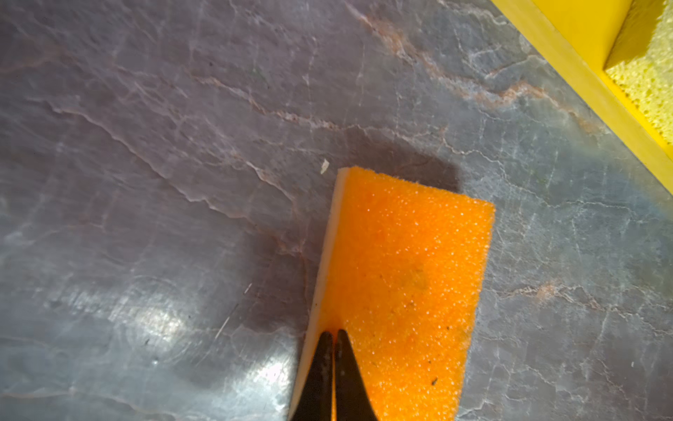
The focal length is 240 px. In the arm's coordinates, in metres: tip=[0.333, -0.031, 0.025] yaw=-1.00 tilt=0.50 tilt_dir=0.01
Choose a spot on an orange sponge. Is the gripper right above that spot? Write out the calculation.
Orange sponge: at (407, 239)
Spot straight below the gripper: (325, 322)
Error right in the image ≈ 0.028 m
Error up in the image ≈ 0.039 m
Image right, in the arm's axes = (cos(yaw), sin(yaw)) = (cos(-1.00), sin(-1.00)) = (0.540, -0.841)
Image up, in the arm's axes = (-sin(yaw), cos(yaw)) = (0.841, 0.540)
Move = error right × image right + error up × image up = 0.028 × (0.540, -0.841) + 0.039 × (0.841, 0.540) = (0.048, -0.002) m
Goal = tip + move = (0.333, -0.031) + (0.048, -0.002) = (0.381, -0.033) m
Length of the move = √(0.048² + (-0.002)²) = 0.048 m
Lined up (within 0.02 m)? 0.048 ≥ 0.02, so no
